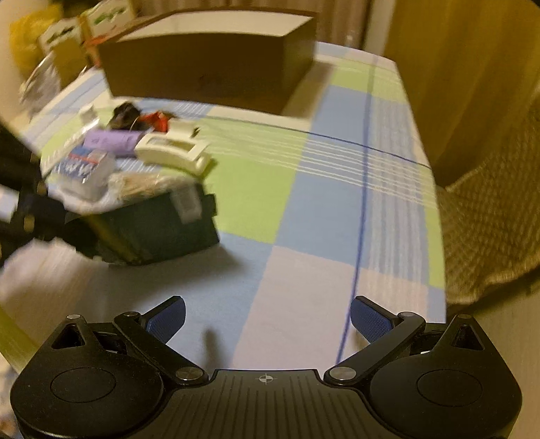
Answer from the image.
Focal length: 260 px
Which is nearer in depth, the point at (462, 168) or the point at (301, 224)?
the point at (301, 224)
Tell me the distance from the viewpoint to the point at (89, 161). Say it as you would aloud.
twenty-four centimetres
Who's farther from the camera here, the point at (311, 54) or the point at (313, 243)?
the point at (311, 54)
i need the depth for the point at (137, 384)
Say it as you would aloud.
four centimetres
How much distance separates the camera from the point at (232, 202)? Say it as you would aloud.
twenty-five centimetres
What's the straight distance from the point at (89, 161) over to the point at (137, 384)? Say it as you would aloud.
twenty-eight centimetres
